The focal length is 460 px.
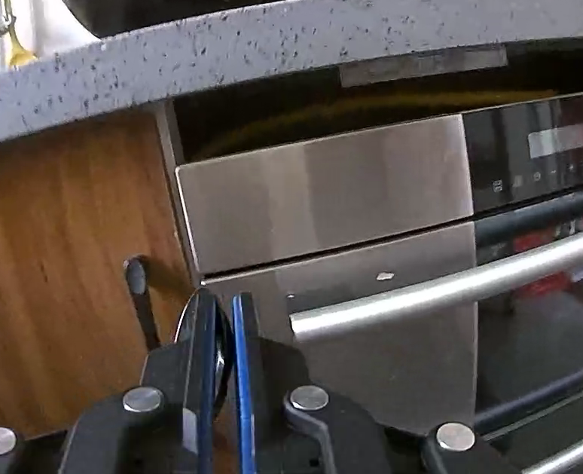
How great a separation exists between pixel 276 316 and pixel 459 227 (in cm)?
14.5

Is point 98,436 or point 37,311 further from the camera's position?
point 37,311

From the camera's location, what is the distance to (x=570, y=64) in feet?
1.274

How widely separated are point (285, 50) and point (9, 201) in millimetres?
207

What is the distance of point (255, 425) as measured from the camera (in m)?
0.078

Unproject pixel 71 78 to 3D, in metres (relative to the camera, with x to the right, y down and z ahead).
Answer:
(-0.125, -0.091, 0.234)

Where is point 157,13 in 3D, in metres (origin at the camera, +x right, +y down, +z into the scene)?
(-0.142, -0.243, 0.448)

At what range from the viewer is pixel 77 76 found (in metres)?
0.234

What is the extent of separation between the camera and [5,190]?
26.8cm

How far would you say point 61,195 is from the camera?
0.276 m

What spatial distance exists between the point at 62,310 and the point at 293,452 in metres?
0.271

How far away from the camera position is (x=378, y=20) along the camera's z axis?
0.252 m

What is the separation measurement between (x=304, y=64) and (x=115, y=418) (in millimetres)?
225

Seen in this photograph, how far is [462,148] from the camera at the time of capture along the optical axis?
1.015 feet

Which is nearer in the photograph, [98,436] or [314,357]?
[98,436]

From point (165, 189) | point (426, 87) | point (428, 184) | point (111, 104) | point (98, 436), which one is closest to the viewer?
point (98, 436)

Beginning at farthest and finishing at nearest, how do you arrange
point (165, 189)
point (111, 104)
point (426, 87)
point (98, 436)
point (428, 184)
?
1. point (426, 87)
2. point (428, 184)
3. point (165, 189)
4. point (111, 104)
5. point (98, 436)

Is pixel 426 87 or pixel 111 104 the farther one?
pixel 426 87

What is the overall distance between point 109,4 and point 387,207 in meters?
0.371

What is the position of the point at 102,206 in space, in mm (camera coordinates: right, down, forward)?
(-122, -19, 282)

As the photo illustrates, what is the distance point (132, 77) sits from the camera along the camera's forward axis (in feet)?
0.785

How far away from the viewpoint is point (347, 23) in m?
0.250

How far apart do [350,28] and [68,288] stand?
0.250 m
